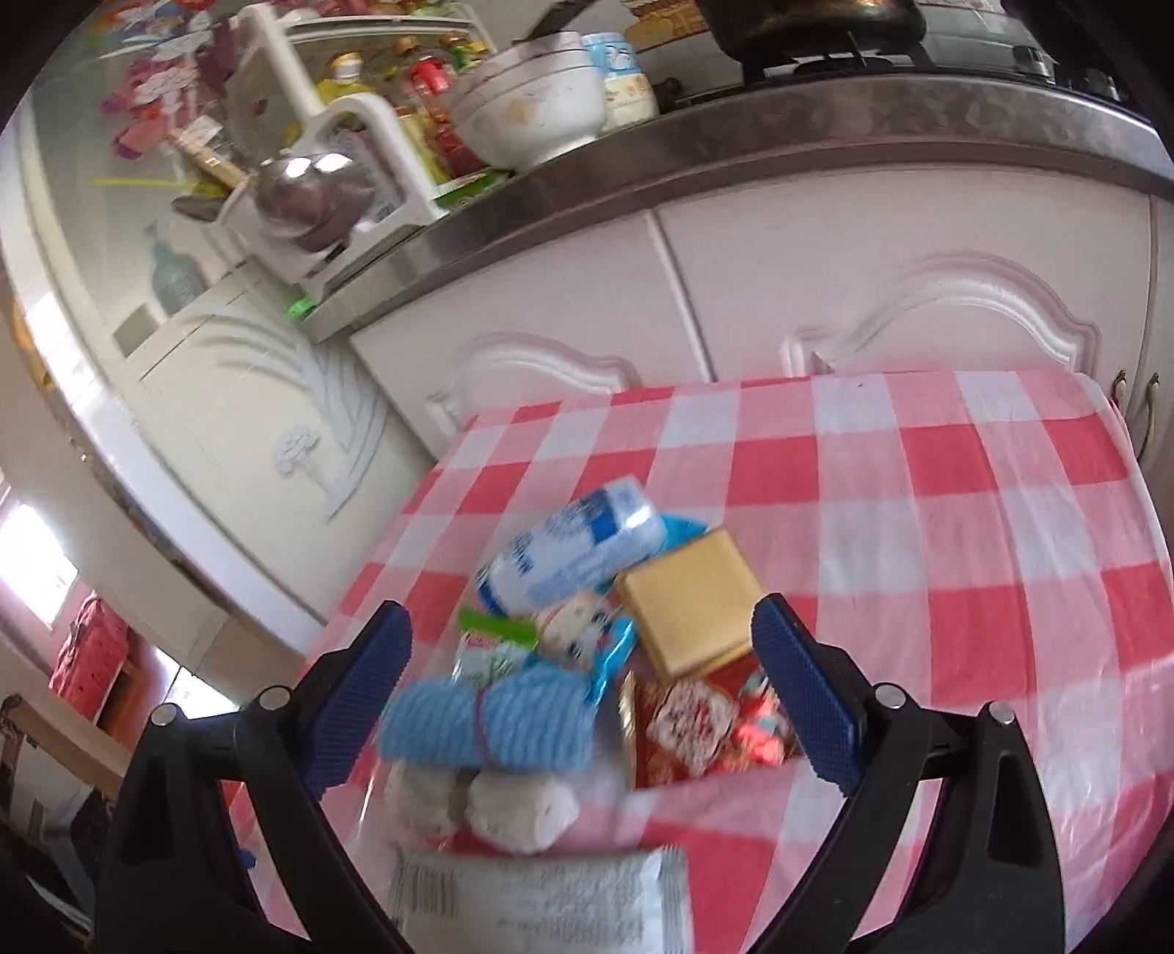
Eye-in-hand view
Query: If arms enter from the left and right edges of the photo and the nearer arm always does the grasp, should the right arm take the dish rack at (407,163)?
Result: no
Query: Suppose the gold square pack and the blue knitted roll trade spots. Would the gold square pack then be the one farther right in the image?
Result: no
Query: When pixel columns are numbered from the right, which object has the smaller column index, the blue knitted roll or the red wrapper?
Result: the red wrapper
